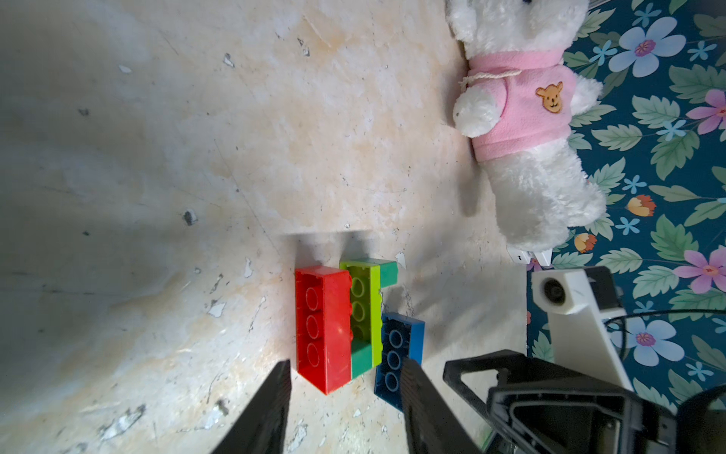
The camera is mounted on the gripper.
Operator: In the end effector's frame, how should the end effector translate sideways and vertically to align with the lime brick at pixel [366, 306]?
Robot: Right 11 millimetres, down 34 millimetres.
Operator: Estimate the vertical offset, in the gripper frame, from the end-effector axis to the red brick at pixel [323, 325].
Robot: Down 23 millimetres.
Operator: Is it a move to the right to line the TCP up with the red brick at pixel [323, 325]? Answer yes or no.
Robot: No.
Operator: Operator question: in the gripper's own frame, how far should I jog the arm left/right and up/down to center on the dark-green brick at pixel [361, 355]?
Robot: Right 7 millimetres, down 53 millimetres.
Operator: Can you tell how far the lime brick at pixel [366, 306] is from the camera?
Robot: 172 millimetres.
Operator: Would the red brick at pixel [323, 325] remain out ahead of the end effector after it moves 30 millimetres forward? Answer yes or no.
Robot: Yes.
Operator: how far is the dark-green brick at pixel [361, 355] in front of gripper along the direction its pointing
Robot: 48 millimetres.
